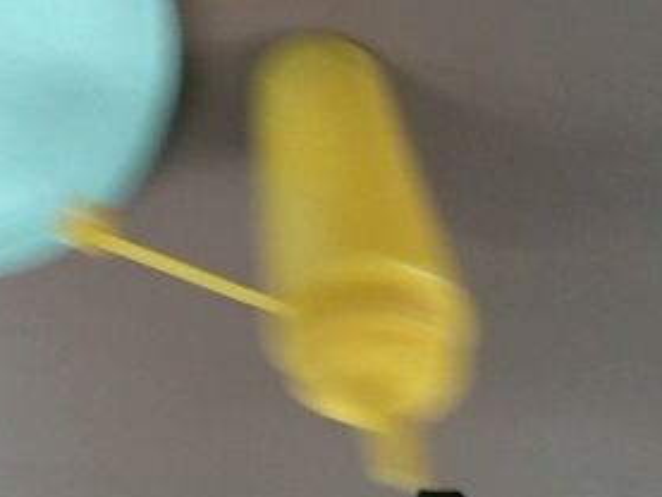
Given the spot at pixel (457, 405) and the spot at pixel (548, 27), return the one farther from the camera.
the spot at pixel (457, 405)
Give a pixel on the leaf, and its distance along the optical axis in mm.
leaf not found
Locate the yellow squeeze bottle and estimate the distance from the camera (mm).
(352, 218), 242 mm
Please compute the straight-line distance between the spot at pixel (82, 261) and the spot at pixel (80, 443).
112 mm
